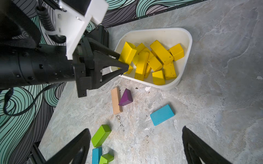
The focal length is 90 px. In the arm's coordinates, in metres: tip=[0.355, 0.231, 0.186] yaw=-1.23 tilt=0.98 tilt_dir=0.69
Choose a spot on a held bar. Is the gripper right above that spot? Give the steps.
Held bar: at (127, 53)
Where the gripper would land: (166, 130)
Offset right in the image ≈ -0.033 m
Offset up in the image ≈ 0.136 m
Image right, in the arm's axes = (cos(yaw), sin(yaw)) = (cos(-1.23), sin(-1.23)) = (0.334, -0.942)
Image up, in the arm's axes = (-sin(yaw), cos(yaw)) = (0.942, 0.334)
Move = offset right × image right + offset up × image up = -0.033 × (0.334, -0.942) + 0.136 × (0.942, 0.334) = (0.117, 0.077) m
New position = tip + move = (0.355, 0.231) + (0.117, 0.077) = (0.472, 0.308) m
Length of the move = √(0.117² + 0.077²) = 0.140 m
Lined up (within 0.02 m)? 0.140 ≥ 0.02, so no
